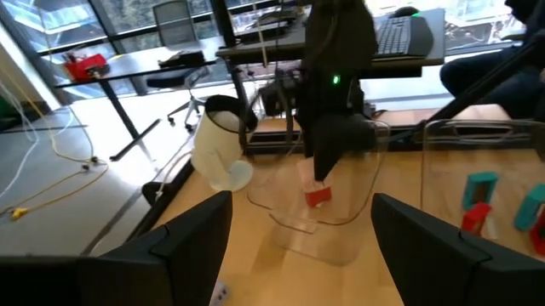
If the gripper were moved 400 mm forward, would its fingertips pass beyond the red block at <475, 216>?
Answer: yes
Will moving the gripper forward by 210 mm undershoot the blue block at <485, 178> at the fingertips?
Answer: yes
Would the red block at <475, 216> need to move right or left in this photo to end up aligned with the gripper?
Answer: left
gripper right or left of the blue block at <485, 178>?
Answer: left
